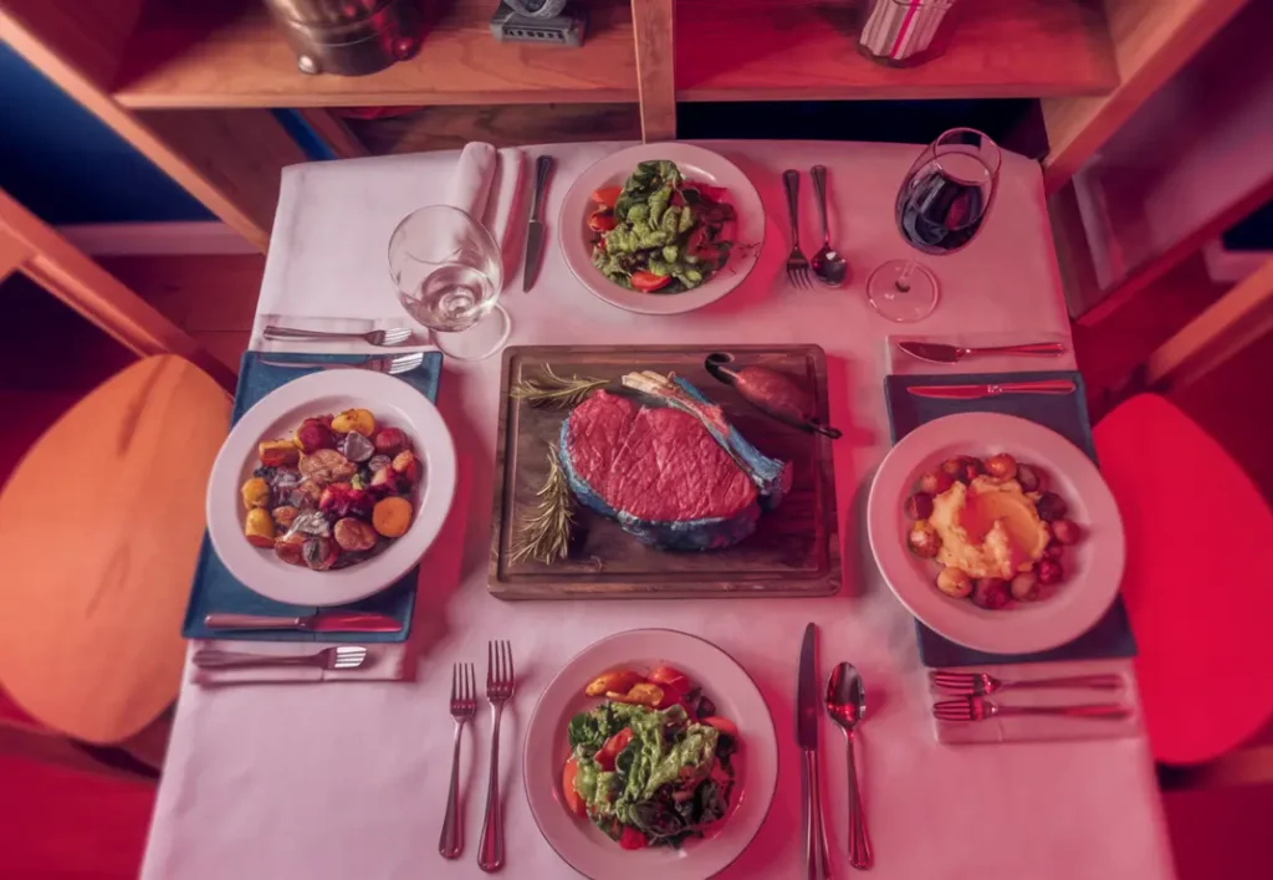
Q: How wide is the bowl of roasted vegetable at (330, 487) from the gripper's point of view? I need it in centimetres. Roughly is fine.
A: Maybe 28 centimetres.
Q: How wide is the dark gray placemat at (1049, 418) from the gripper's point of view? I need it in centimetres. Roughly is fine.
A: Maybe 33 centimetres.
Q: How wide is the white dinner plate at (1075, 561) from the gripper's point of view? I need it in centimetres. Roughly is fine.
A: Maybe 28 centimetres.
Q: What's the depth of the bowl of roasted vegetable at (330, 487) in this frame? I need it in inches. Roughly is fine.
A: Looks like 38 inches.
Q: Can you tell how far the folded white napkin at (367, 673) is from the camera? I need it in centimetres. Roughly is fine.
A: Depth: 92 centimetres.
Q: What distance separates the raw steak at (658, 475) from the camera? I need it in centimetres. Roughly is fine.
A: Its depth is about 97 centimetres.
